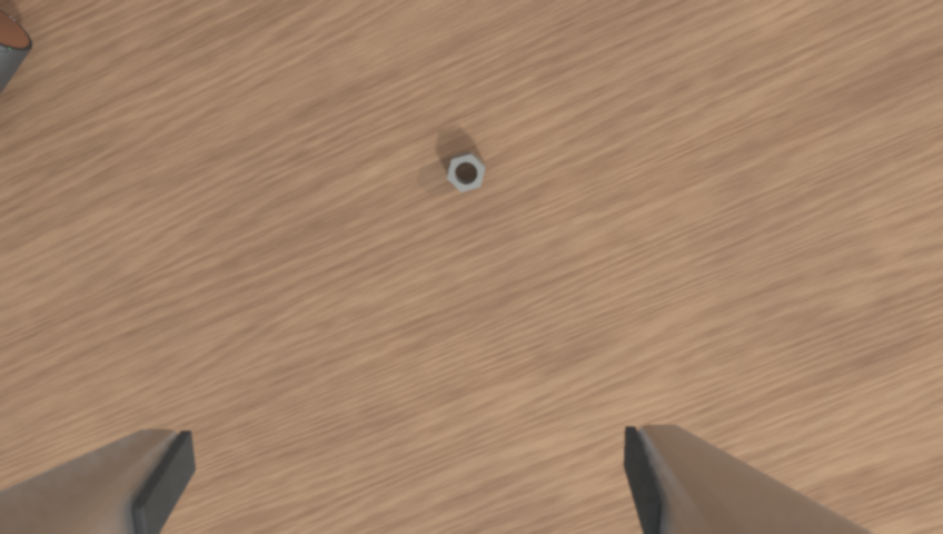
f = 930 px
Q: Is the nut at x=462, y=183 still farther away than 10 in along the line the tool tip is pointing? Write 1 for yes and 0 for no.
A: 0
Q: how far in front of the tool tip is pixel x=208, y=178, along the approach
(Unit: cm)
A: around 21.8 cm
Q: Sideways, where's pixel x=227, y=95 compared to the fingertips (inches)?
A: left 3.2 in
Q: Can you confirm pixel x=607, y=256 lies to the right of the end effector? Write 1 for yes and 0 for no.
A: 1
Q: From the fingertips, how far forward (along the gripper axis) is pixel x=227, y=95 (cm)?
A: around 21.8 cm
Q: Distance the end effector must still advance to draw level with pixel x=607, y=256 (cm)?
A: around 21.9 cm
